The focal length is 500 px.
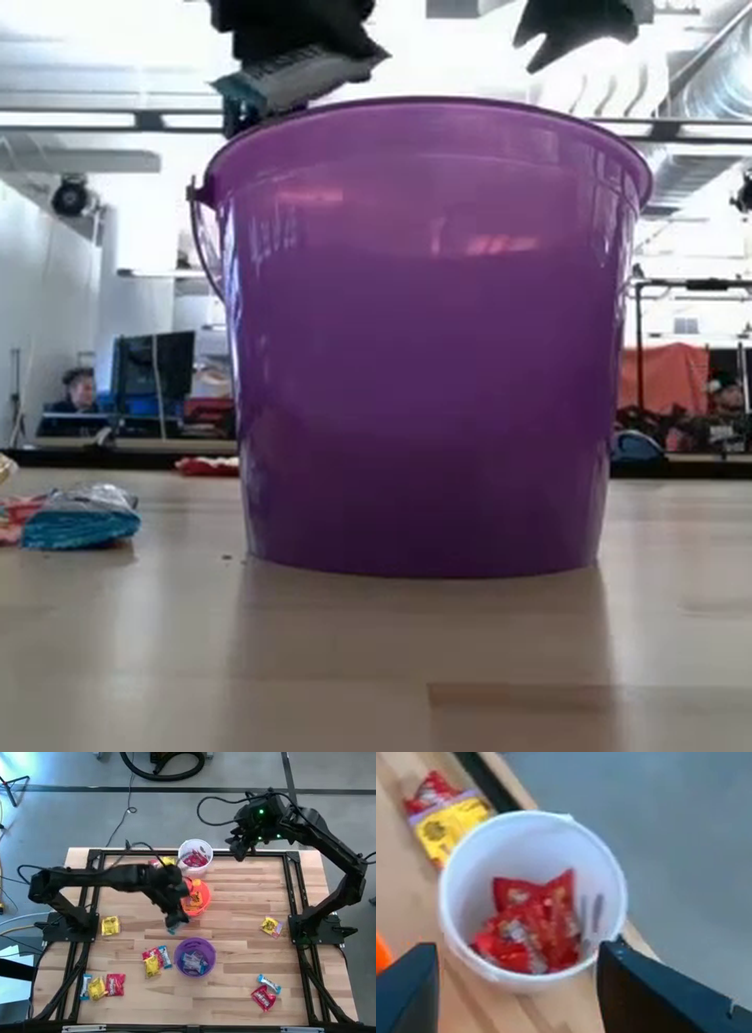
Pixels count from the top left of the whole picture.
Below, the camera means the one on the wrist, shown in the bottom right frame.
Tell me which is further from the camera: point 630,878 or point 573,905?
point 630,878

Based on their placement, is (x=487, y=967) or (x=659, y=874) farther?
(x=659, y=874)

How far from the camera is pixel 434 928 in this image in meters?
0.490

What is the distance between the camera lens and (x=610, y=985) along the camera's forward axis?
0.102 m

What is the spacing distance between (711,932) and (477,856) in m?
1.179

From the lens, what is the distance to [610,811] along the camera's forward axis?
1641 mm

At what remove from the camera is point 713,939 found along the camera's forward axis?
1497mm

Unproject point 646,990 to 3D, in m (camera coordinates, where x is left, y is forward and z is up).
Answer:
(-0.013, 0.087, -0.016)

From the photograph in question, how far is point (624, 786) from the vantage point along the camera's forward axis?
1.692 meters

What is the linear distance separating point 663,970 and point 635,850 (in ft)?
4.966

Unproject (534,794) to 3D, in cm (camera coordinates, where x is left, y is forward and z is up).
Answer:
(9.9, 163.1, 31.9)

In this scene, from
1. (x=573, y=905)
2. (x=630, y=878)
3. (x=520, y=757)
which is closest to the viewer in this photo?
(x=573, y=905)

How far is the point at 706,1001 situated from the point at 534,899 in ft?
1.334

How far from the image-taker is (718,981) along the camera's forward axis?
4.741ft

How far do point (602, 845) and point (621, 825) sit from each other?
1218 millimetres

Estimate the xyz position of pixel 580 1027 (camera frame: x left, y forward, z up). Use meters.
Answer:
(-0.013, 0.474, -0.124)

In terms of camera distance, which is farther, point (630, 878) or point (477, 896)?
point (630, 878)

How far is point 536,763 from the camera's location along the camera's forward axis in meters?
1.686

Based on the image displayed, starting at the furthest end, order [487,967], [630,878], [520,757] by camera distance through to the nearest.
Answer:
[520,757], [630,878], [487,967]

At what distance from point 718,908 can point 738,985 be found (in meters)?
0.226

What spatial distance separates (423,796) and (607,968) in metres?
0.484

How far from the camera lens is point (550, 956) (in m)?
0.460

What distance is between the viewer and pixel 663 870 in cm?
157.2
